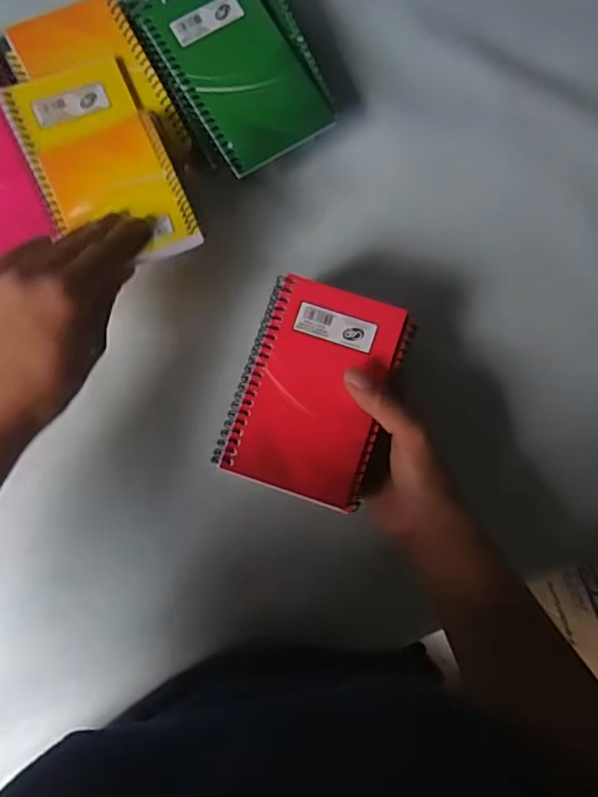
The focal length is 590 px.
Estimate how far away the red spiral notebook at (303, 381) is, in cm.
36.7
